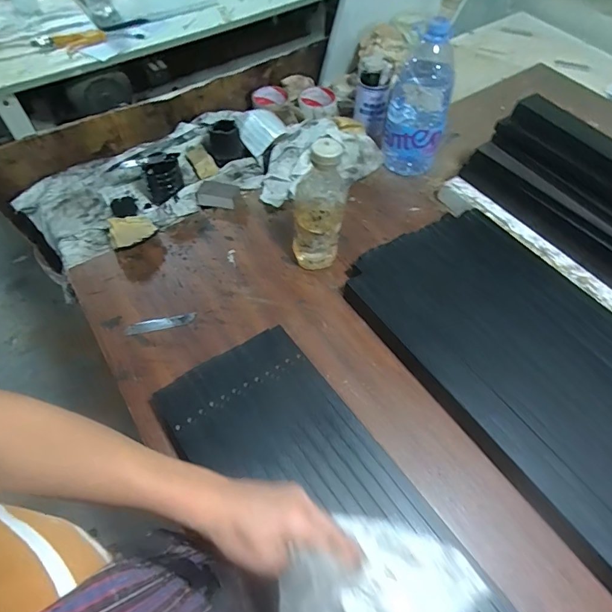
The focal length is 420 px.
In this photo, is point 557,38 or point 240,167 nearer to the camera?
point 240,167

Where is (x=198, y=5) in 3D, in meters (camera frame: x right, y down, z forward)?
(-0.242, -0.676, 0.936)

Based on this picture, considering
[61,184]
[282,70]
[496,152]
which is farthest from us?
[282,70]

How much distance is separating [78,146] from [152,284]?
1.077 feet

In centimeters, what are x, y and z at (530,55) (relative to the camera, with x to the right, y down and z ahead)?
(55.2, -61.6, 102.1)

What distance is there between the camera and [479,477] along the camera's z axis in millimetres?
511

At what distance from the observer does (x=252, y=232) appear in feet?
2.315

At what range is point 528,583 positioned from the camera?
1.484 ft

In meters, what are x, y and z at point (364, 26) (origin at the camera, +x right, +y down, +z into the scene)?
(0.115, -0.550, 0.819)

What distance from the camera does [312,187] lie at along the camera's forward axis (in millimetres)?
556

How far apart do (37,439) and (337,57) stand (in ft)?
2.830

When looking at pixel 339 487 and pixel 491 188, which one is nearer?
pixel 339 487

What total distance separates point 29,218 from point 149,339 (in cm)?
39.4

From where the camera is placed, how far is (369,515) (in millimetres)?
438

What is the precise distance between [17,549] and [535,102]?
2.414 feet

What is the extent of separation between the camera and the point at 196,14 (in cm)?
96.5

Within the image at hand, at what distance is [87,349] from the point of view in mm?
1605

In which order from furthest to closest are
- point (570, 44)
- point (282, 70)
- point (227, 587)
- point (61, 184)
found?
point (570, 44) > point (282, 70) > point (61, 184) > point (227, 587)

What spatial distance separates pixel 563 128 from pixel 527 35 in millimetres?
692

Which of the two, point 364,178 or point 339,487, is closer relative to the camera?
point 339,487

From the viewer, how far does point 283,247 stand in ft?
2.206

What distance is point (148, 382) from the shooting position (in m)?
0.556

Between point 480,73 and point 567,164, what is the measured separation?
1.427 ft
